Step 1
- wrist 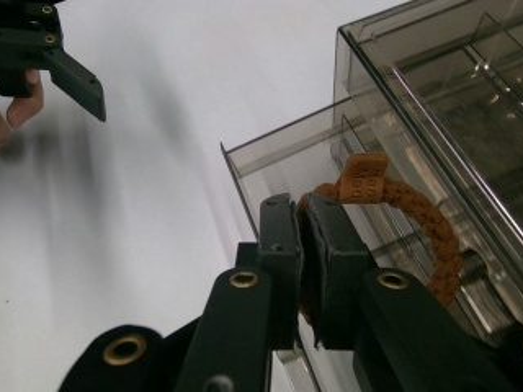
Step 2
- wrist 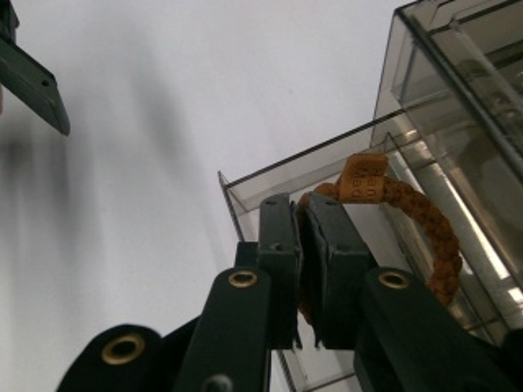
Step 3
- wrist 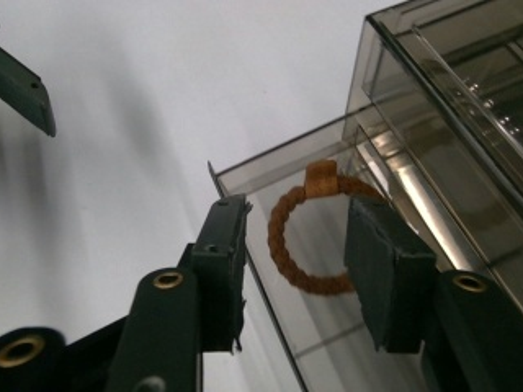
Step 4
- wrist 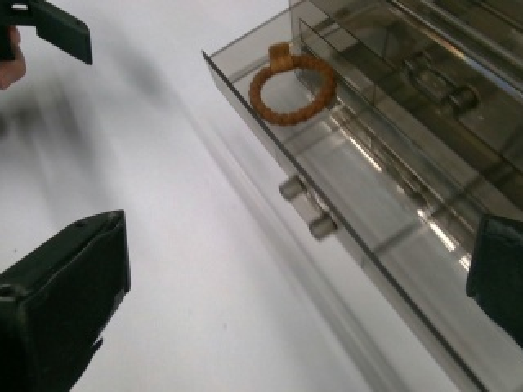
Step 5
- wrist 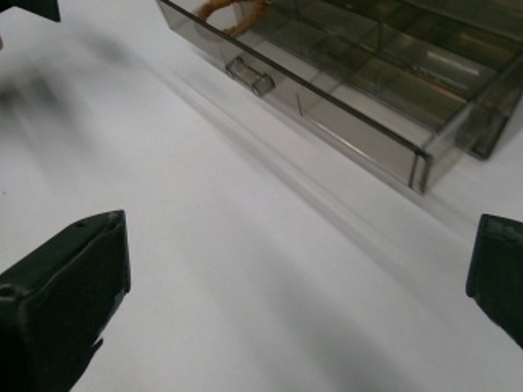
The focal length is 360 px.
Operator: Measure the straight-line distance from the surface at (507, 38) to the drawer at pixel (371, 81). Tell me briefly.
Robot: About 3.7 inches.
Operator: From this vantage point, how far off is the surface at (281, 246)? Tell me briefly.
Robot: Roughly 7.8 inches from the viewpoint.
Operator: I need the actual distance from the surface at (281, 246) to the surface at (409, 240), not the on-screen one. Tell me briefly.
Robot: About 2.6 inches.
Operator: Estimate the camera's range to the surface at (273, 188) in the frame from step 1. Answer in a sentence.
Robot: That's 9.6 inches.
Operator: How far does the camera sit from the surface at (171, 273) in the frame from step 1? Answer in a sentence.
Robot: Its depth is about 9.0 inches.
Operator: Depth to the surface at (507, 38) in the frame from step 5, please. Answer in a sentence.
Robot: I'd estimate 6.0 inches.
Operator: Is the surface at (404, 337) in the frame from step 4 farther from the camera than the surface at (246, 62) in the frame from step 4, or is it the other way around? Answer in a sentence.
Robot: My answer is the surface at (246, 62) in the frame from step 4.
